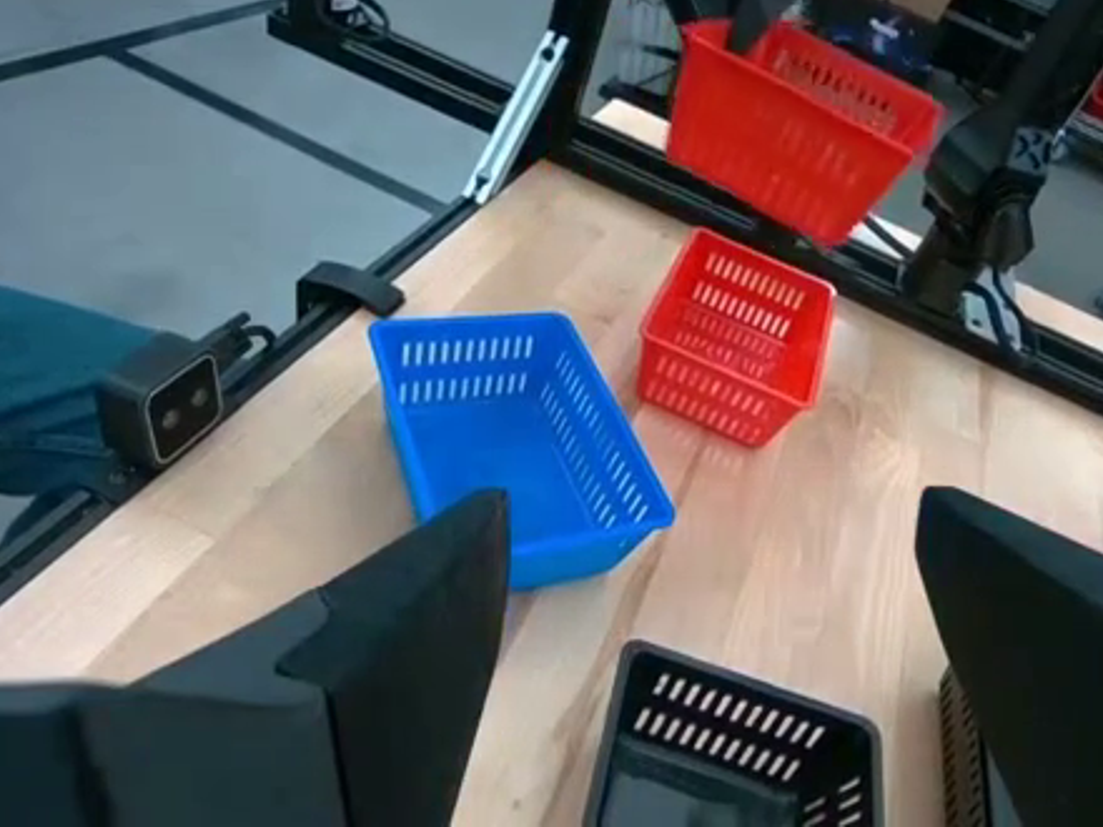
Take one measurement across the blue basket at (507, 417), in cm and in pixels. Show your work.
Real size ≈ 15.3 cm
Edges: (443, 319), (580, 578)
Size in the image = √((580 − 443)² + (578 − 319)²) = 293 px
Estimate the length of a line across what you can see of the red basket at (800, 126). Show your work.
Real size ≈ 10.7 cm
Edges: (683, 71), (893, 178)
Size in the image = √((893 − 683)² + (178 − 71)²) = 236 px
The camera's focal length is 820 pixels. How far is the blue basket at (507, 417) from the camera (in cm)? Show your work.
Distance from the camera = focal length × real size ÷ size in the image = 820 × 15.3 ÷ 293 = 42.8 cm
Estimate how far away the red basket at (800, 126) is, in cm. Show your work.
Distance from the camera = focal length × real size ÷ size in the image = 820 × 10.7 ÷ 236 = 37.2 cm
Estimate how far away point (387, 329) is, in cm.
40.9
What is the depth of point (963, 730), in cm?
36.6
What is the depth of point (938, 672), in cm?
42.7
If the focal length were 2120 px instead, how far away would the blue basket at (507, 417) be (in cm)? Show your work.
Distance from the camera = focal length × real size ÷ size in the image = 2120 × 15.3 ÷ 293 = 110.7 cm
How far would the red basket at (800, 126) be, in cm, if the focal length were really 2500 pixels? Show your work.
Distance from the camera = focal length × real size ÷ size in the image = 2500 × 10.7 ÷ 236 = 113.3 cm
